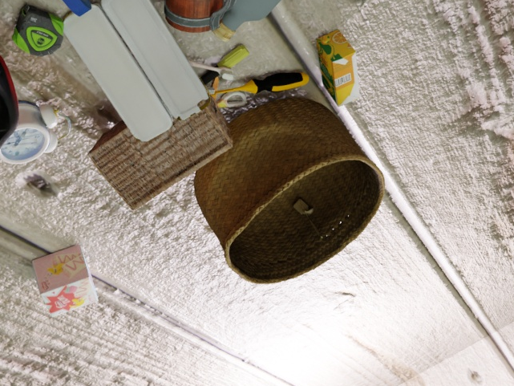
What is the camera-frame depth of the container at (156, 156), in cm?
111.2
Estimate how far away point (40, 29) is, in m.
0.95
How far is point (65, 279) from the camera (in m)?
1.33
